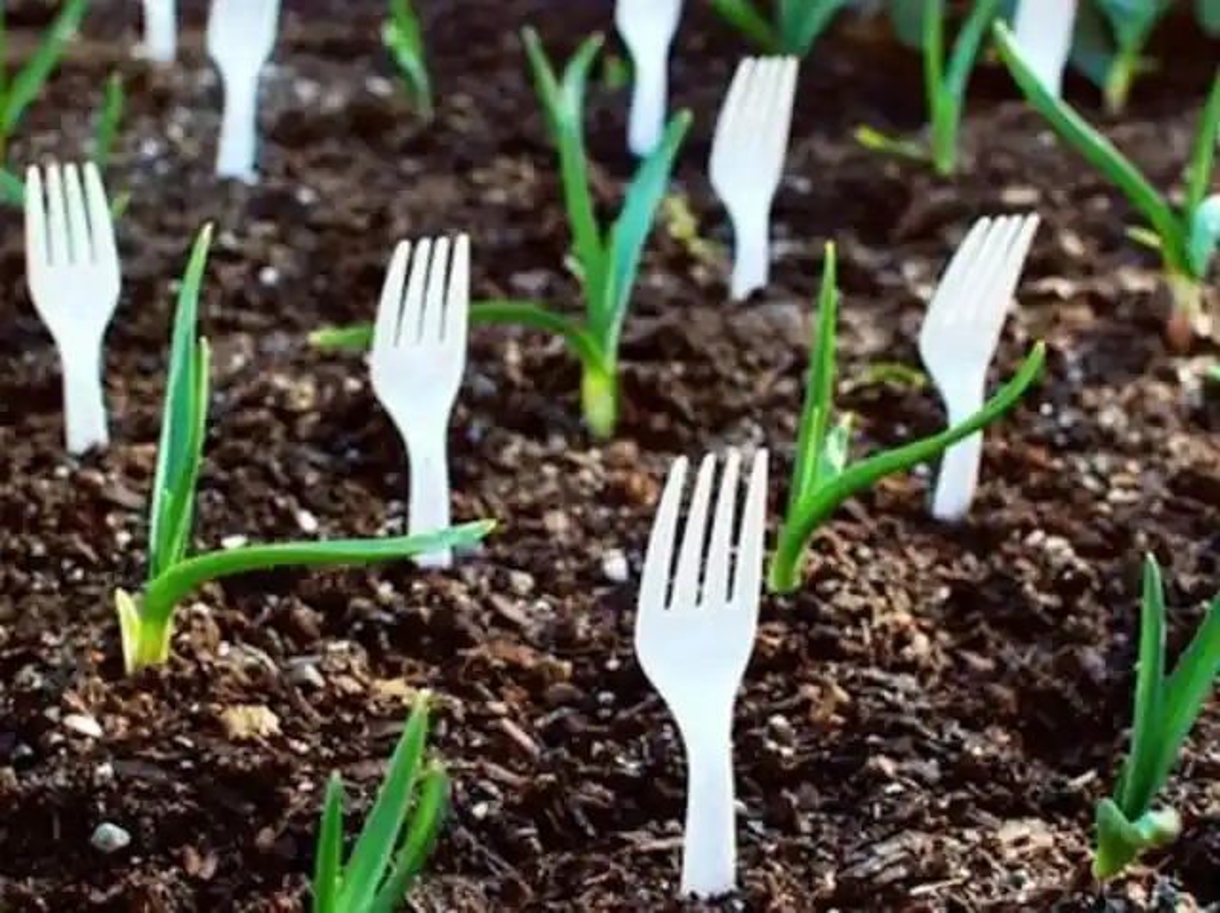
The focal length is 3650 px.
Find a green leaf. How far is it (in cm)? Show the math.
Position in the image: (180, 422)
Opposite edges: (161, 574), (210, 223)
Size in the image = sqrt((210 - 161)^2 + (574 - 223)^2) = 354 px
Physical size: about 8.1 cm
Distance from the camera = focal length * physical size / size in the image = 3650 * 8.1 / 354 = 83.5 cm
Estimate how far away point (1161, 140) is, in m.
1.167
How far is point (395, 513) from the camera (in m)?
0.930
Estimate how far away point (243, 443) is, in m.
0.953
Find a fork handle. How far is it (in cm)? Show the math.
Position in the image: (710, 812)
Opposite edges: (708, 896), (711, 725)
Size in the image = sqrt((711 - 708)^2 + (896 - 725)^2) = 171 px
Physical size: about 3.7 cm
Distance from the camera = focal length * physical size / size in the image = 3650 * 3.7 / 171 = 79.0 cm
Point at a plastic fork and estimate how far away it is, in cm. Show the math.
Position in the image: (704, 645)
Opposite edges: (700, 896), (711, 454)
Size in the image = sqrt((711 - 700)^2 + (896 - 454)^2) = 442 px
Physical size: about 9.3 cm
Distance from the camera = focal length * physical size / size in the image = 3650 * 9.3 / 442 = 76.8 cm
